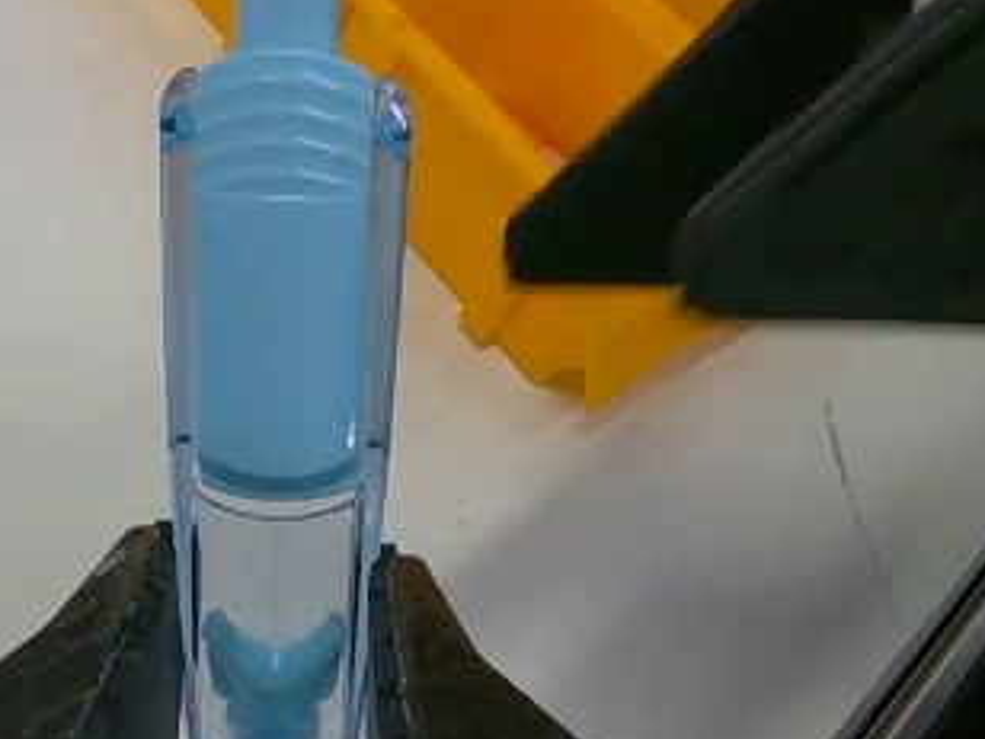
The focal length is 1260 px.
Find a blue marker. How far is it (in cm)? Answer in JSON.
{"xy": [283, 142], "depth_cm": 12.6}
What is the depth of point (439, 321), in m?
0.479
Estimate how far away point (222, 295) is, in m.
0.131
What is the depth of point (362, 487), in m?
0.140
